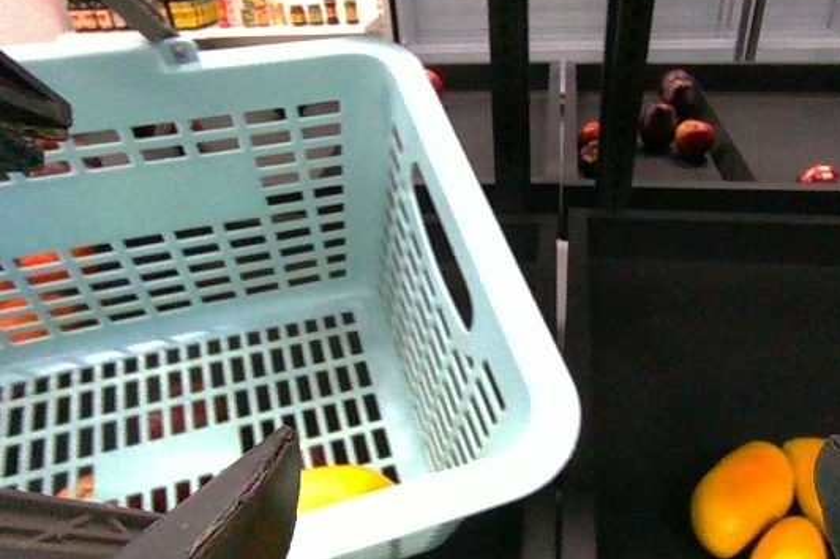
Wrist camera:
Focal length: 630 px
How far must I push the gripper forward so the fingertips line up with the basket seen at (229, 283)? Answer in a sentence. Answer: In the gripper's forward direction, the gap from the tips to the basket measures 0.322 m.
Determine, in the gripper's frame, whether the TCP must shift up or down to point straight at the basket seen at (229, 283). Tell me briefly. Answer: Move the gripper down.
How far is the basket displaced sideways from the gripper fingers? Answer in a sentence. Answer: Relative to the jaws, the side-to-side position of the basket is 0.206 m to the left.
